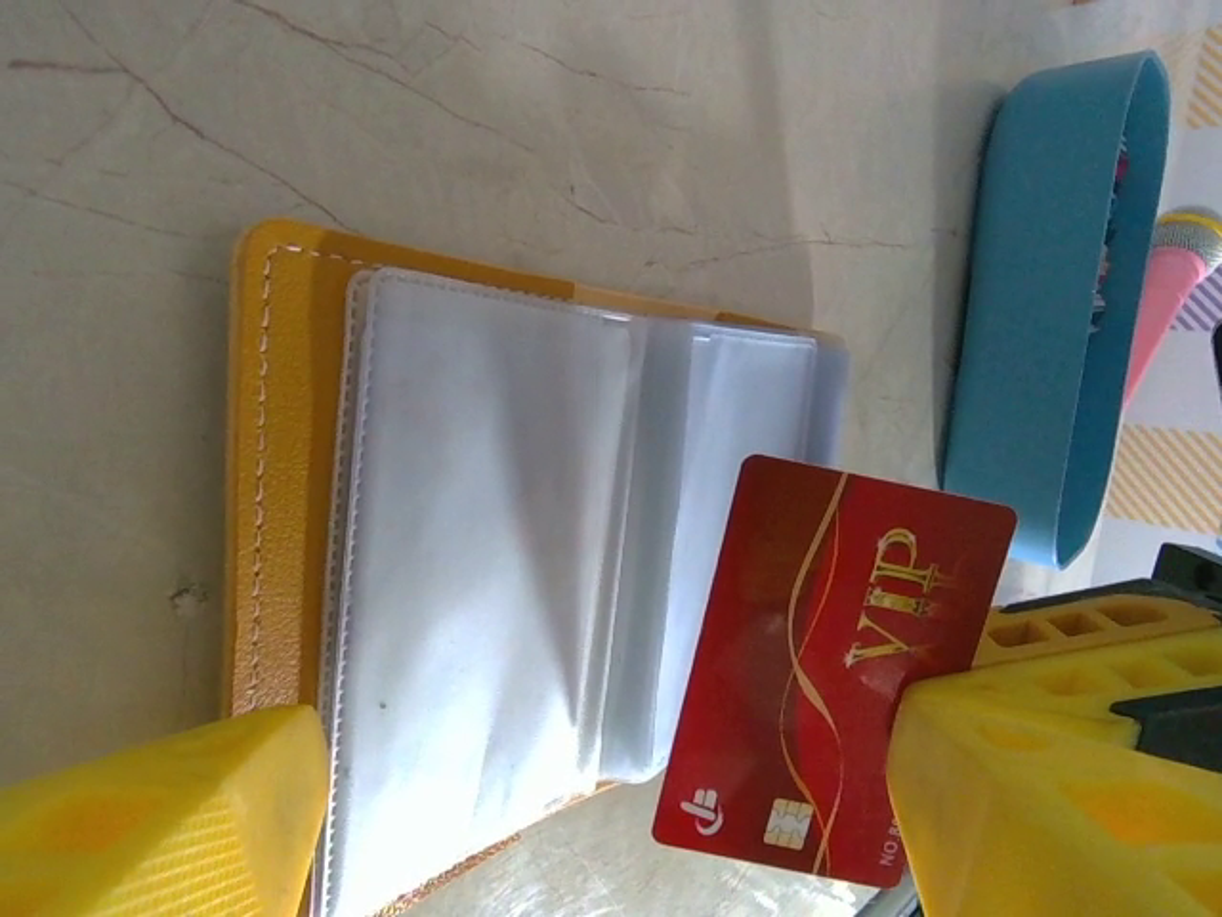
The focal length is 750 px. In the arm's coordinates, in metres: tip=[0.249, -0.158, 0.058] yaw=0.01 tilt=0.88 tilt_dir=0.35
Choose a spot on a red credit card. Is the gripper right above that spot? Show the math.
Red credit card: pixel (854, 583)
Where the gripper would land: (438, 663)
Error right in the picture ≈ 0.072 m
Error up in the picture ≈ 0.001 m
Picture right, in the arm's axes = (cos(yaw), sin(yaw)) = (cos(0.01), sin(0.01)) = (1.000, 0.010)
Picture up, in the arm's axes = (-sin(yaw), cos(yaw)) = (-0.010, 1.000)
Move = error right × picture right + error up × picture up = 0.072 × (1.000, 0.010) + 0.001 × (-0.010, 1.000) = (0.072, 0.002) m
Goal = tip + move = (0.249, -0.158) + (0.072, 0.002) = (0.321, -0.156) m
Distance to move = √(0.072² + 0.002²) = 0.072 m
Lined up (within 0.02 m)? 0.072 ≥ 0.02, so no
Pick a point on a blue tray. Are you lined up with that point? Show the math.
Blue tray: pixel (1041, 381)
Where the gripper would land: (438, 663)
Error right in the picture ≈ 0.234 m
Error up in the picture ≈ 0.029 m
Picture right, in the arm's axes = (cos(yaw), sin(yaw)) = (cos(0.01), sin(0.01)) = (1.000, 0.010)
Picture up, in the arm's axes = (-sin(yaw), cos(yaw)) = (-0.010, 1.000)
Move = error right × picture right + error up × picture up = 0.234 × (1.000, 0.010) + 0.029 × (-0.010, 1.000) = (0.234, 0.031) m
Goal = tip + move = (0.249, -0.158) + (0.234, 0.031) = (0.483, -0.127) m
Distance to move = √(0.234² + 0.031²) = 0.236 m
Lined up (within 0.02 m)? 0.236 ≥ 0.02, so no
